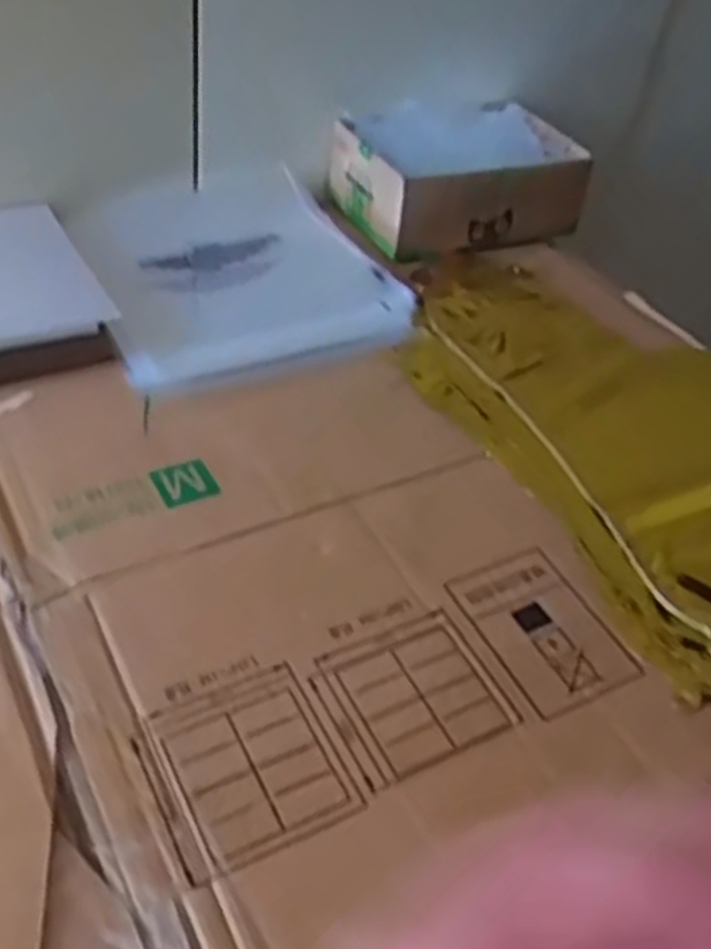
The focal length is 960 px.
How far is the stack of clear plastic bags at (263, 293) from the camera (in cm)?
71.8
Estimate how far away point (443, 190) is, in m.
0.770
